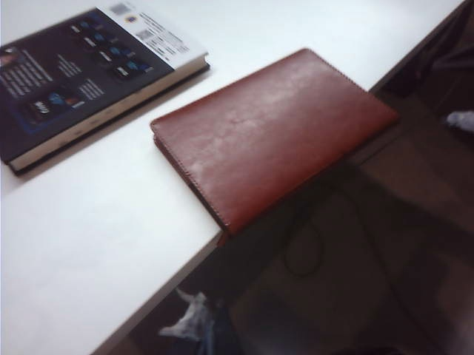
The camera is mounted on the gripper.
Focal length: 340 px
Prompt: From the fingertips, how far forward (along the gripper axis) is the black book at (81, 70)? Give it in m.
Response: 0.322 metres

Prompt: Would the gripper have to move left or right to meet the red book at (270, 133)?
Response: right

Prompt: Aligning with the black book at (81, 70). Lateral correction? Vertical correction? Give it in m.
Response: left by 0.174 metres and up by 0.002 metres

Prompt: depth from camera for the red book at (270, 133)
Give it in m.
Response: 0.334 metres

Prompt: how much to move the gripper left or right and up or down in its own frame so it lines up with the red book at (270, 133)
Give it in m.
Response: right by 0.034 metres and down by 0.043 metres

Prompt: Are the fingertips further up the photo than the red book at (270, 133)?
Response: no

